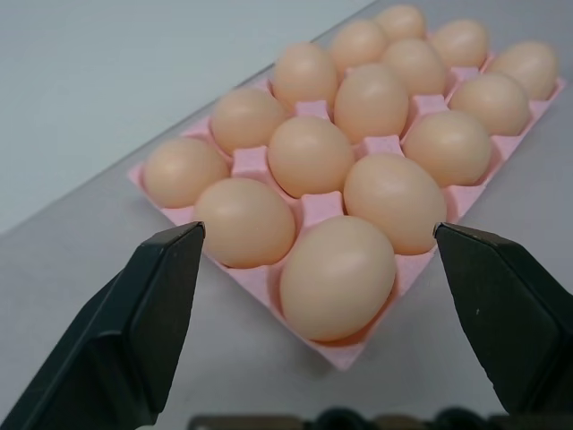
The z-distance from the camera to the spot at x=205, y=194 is 0.138 m.
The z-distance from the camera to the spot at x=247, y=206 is 0.142 m.
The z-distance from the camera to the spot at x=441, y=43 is 0.216 m.
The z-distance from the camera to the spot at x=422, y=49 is 0.192 m.
